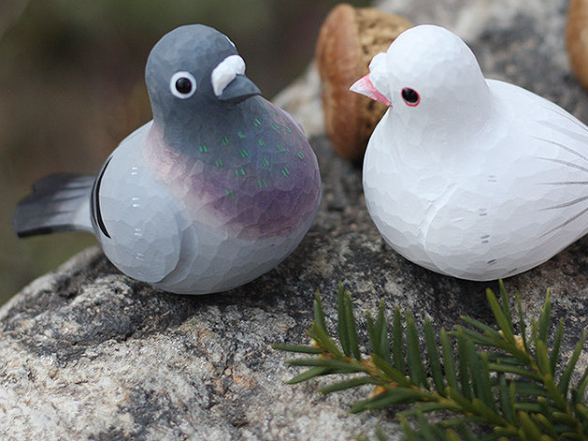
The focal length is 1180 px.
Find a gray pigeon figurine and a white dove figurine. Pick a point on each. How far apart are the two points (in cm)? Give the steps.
Gray pigeon figurine: at (193, 176), depth ≈ 29.8 cm
White dove figurine: at (502, 166), depth ≈ 30.2 cm
Difference in the image plane ≈ 7.9 cm
Depth difference = 30.2 - 29.8 = 0.4 cm
Distance = √(difference in the image plane² + depth difference²) = √(7.9² + 0.4²) = 7.9 cm
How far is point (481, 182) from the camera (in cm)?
30.0
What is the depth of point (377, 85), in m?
0.30
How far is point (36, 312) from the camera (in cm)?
32.1
